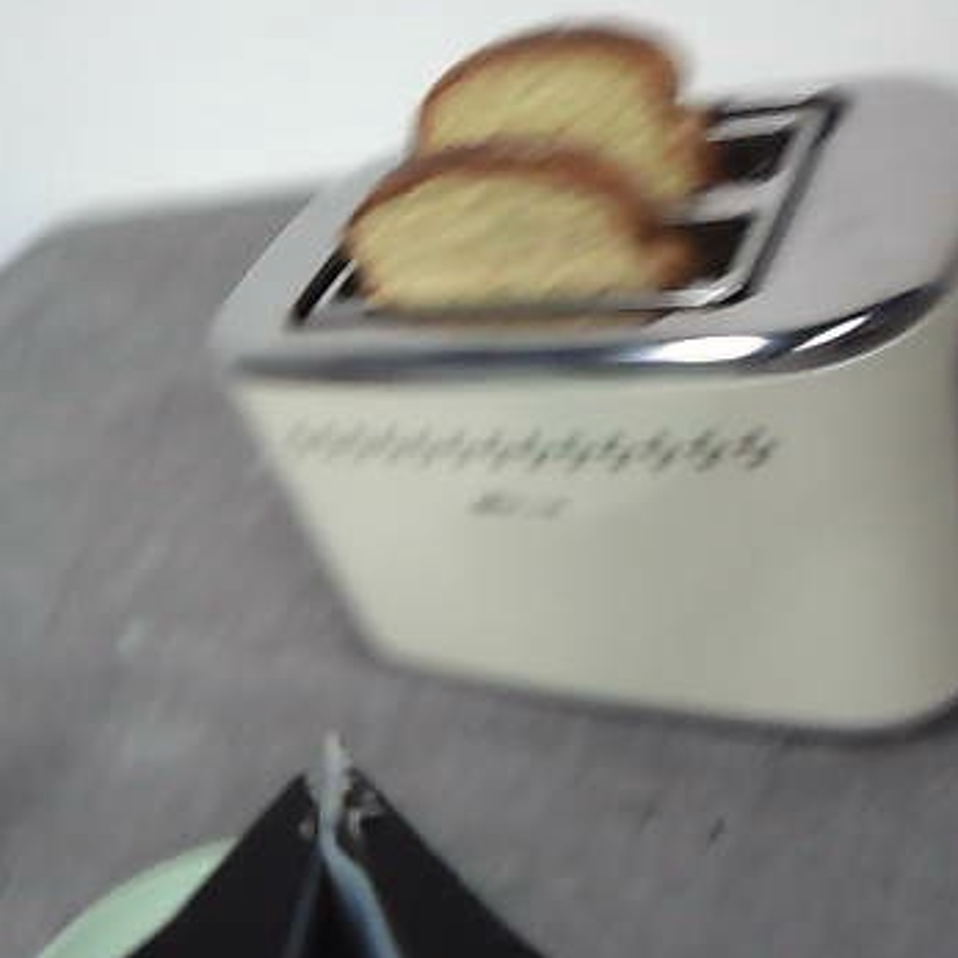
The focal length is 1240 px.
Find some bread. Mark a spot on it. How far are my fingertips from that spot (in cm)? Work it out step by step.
Where the fingertips would meet: at (330, 804), depth ≈ 13.4 cm
Bread: at (470, 225), depth ≈ 37.9 cm
Ahead = object depth - fingertip depth = 37.9 - 13.4 = 24.5 cm
Right of the fingertips ≈ 4.2 cm
Down from the fingertips ≈ -12.9 cm
Distance = √(ahead² + right² + down²) = √(24.5² + 4.2² + (-12.9)²) = 28.0 cm
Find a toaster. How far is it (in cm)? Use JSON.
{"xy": [716, 498], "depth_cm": 36.7}
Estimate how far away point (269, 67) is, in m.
0.925
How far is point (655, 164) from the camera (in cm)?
40.5
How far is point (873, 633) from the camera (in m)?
0.389
